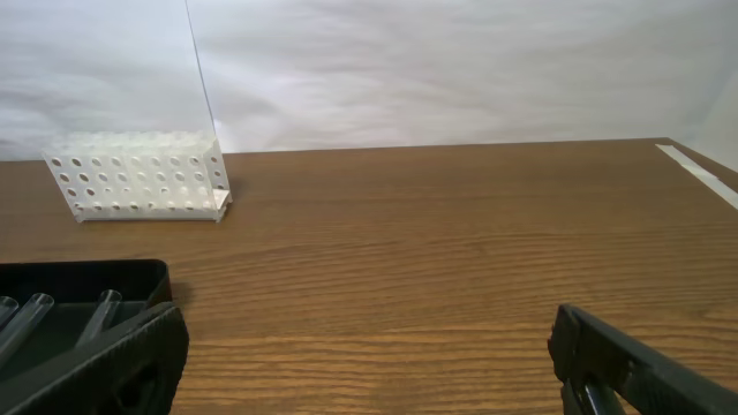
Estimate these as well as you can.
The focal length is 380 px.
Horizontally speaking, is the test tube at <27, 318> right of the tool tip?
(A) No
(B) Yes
(A) No

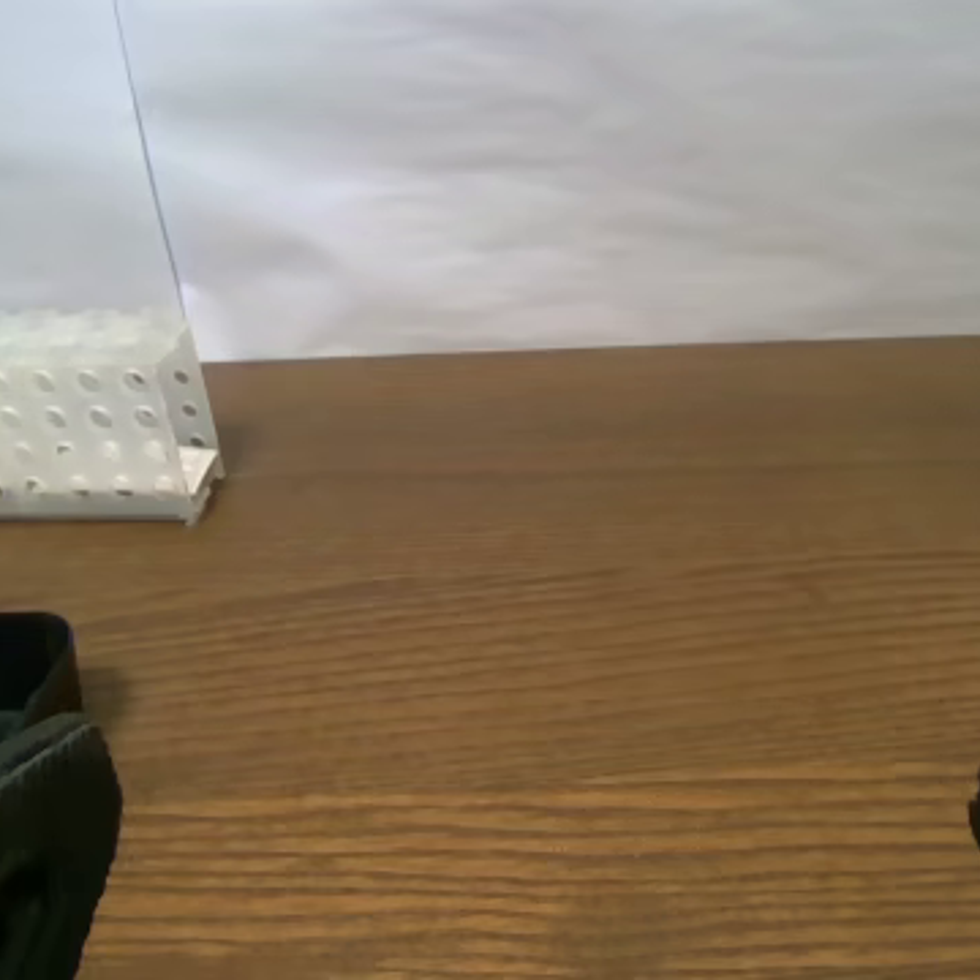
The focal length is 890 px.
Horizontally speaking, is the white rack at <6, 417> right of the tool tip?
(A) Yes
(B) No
(B) No

